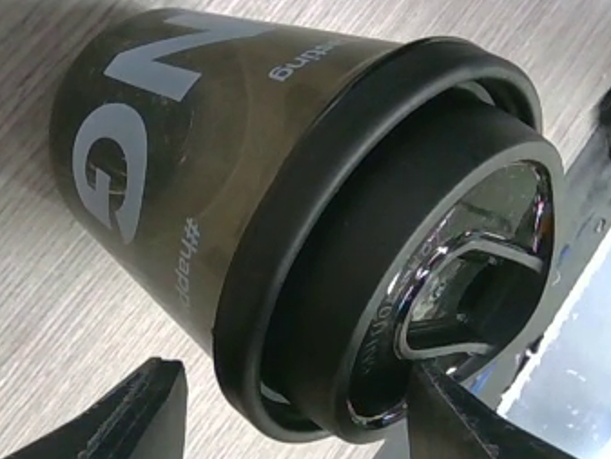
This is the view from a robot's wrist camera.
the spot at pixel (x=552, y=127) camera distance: 41.2 cm
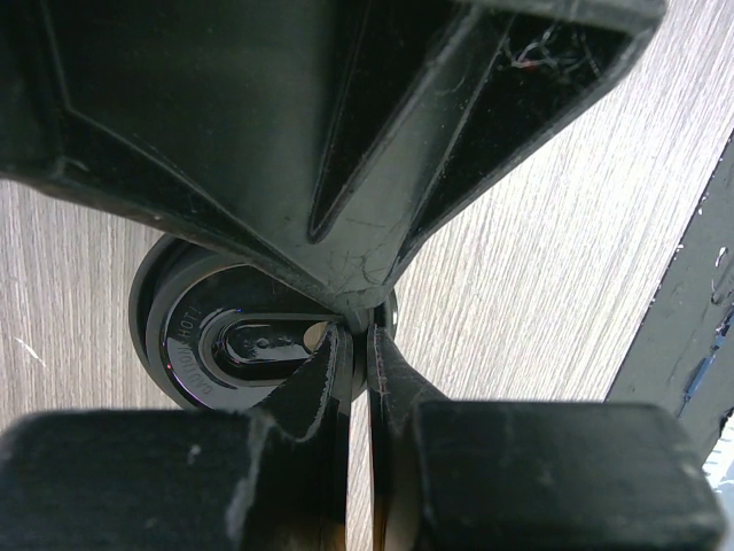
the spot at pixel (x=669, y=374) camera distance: 31.5 cm
